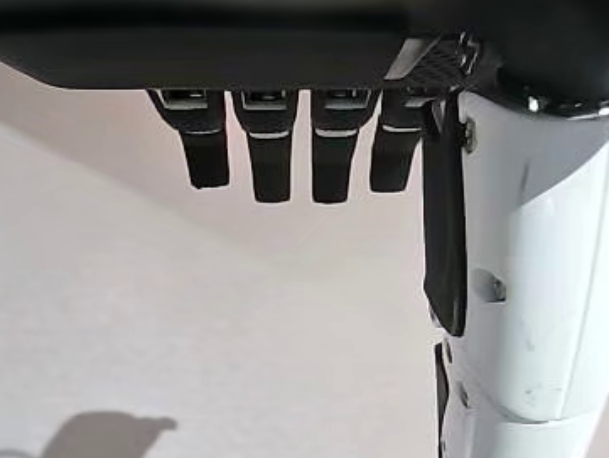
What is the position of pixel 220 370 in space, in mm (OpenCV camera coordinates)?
(-111, 187, 717)

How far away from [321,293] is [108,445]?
37.2 cm

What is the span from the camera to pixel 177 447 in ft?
2.117

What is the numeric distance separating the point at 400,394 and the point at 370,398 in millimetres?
54

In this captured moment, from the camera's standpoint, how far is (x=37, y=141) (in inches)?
31.03

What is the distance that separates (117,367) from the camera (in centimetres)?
66.5

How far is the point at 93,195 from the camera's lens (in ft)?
2.550

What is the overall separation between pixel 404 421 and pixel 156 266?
42.2 centimetres

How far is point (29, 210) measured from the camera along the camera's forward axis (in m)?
0.727

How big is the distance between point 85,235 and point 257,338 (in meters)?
0.273

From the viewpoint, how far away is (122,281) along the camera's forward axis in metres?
0.727

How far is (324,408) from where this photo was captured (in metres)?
0.752

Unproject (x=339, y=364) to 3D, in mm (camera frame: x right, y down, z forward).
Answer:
(52, 199, 800)

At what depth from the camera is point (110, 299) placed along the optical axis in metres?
0.707

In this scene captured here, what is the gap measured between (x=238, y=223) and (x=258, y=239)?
0.130 feet

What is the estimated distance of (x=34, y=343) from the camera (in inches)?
25.25

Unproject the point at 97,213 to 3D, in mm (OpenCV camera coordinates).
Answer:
(-290, -20, 765)
